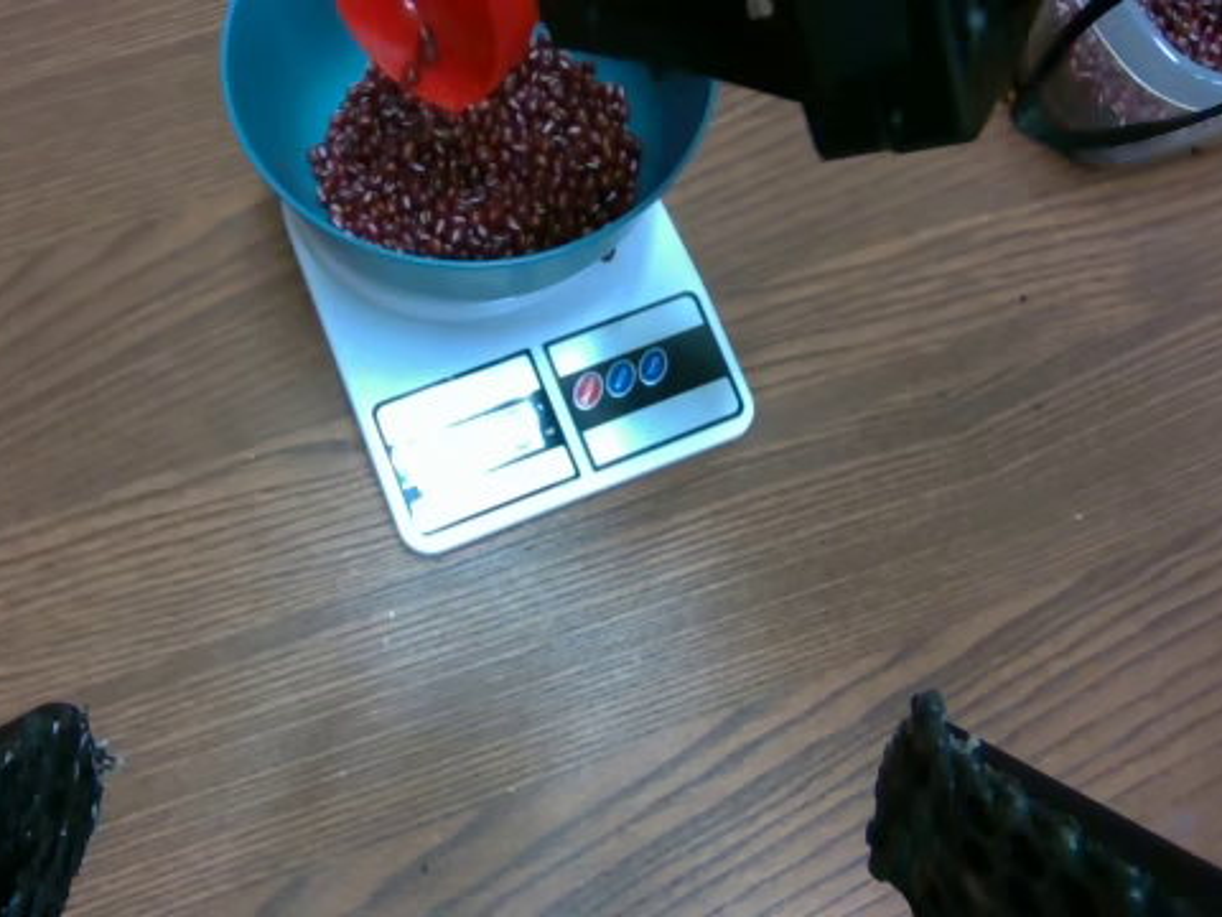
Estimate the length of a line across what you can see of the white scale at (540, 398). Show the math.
Real span ~ 15.1 cm
Edge pixels: (347, 387), (691, 260)
Span in pixels = sqrt((691 - 347)**2 + (387 - 260)**2) = 367 px
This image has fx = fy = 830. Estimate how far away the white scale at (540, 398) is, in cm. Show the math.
Distance from the camera = focal length * real span / span in pixels = 830 * 15.1 / 367 = 34.1 cm
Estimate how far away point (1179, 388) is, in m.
0.359
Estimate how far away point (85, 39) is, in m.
0.395
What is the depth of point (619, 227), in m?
0.258
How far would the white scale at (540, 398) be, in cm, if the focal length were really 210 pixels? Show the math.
Distance from the camera = focal length * real span / span in pixels = 210 * 15.1 / 367 = 8.6 cm
